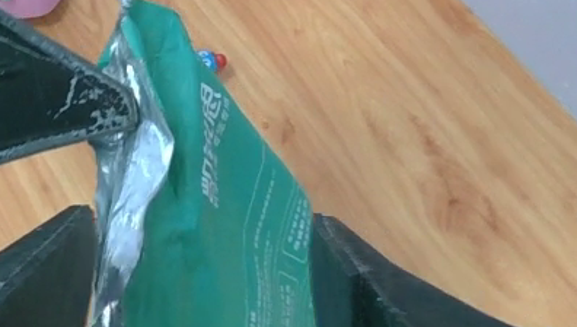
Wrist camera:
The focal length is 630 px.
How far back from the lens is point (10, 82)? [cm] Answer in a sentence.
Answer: The distance between the lens and point (10, 82) is 16.0 cm.
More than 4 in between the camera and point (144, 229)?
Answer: yes
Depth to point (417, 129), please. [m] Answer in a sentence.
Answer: Along the camera's viewing axis, point (417, 129) is 0.594 m out.
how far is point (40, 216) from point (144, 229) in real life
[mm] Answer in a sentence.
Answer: A straight line from point (144, 229) to point (40, 216) would be 384 mm long.
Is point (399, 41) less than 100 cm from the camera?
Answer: yes
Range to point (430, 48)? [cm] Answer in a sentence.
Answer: Relative to the camera, point (430, 48) sits at a depth of 63.2 cm.
